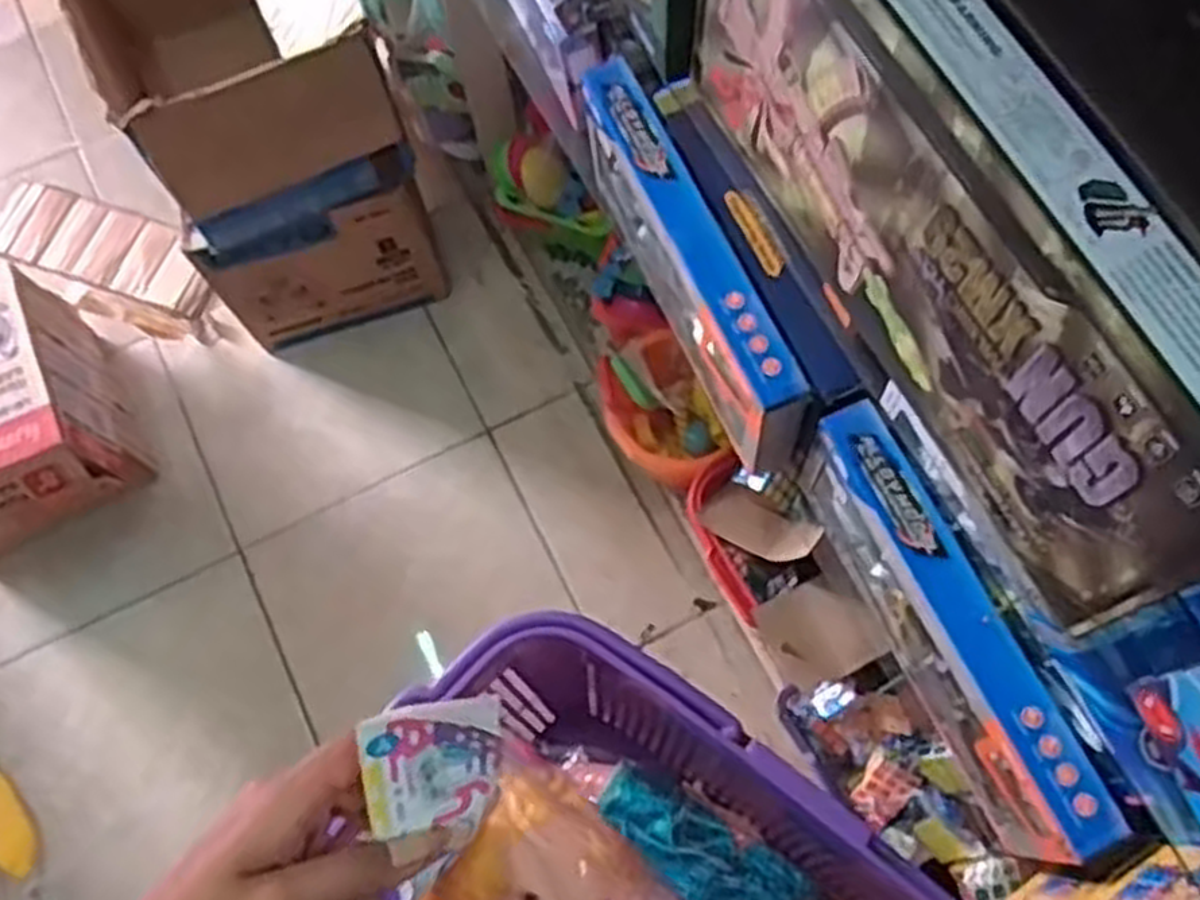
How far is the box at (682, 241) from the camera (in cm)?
90.6
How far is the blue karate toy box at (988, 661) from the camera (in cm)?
80.7
